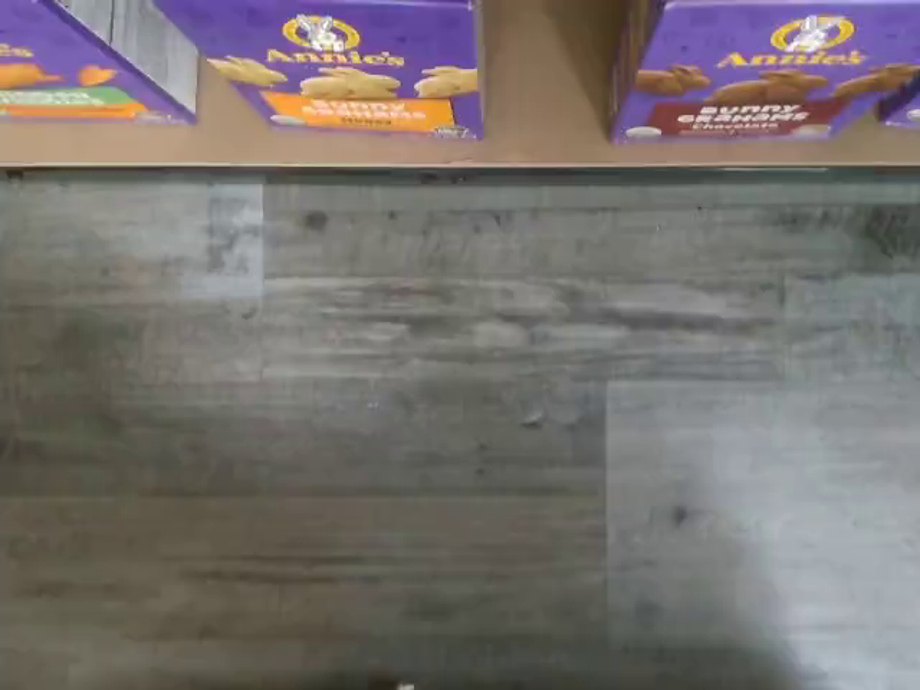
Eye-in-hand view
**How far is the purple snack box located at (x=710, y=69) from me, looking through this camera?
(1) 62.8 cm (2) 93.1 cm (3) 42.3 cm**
(3)

